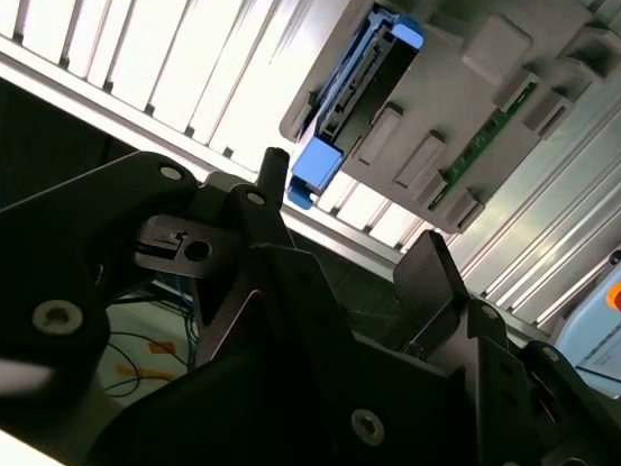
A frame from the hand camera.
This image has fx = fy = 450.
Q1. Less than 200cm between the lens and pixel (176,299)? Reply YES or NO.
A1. YES.

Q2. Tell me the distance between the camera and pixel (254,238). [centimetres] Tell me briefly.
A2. The estimated depth of pixel (254,238) from the camera is 10.2cm.

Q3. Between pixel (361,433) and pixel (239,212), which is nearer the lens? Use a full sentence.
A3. Out of pixel (239,212) and pixel (361,433), closest to the camera is pixel (361,433).

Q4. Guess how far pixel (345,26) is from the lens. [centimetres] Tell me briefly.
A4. The camera's distance to pixel (345,26) comes out to 36.2cm.

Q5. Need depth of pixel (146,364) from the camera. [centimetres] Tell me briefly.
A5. The camera sees pixel (146,364) at a depth of 152.2cm.

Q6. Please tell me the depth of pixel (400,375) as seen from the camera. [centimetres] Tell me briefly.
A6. Along the camera's viewing axis, pixel (400,375) is 8.5cm out.

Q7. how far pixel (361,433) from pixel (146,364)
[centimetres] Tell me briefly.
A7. Taking depth into account, pixel (361,433) and pixel (146,364) are 162.1cm apart.

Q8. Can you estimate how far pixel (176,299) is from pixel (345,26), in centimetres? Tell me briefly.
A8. Straight-line distance, pixel (345,26) to pixel (176,299): 114.5cm.

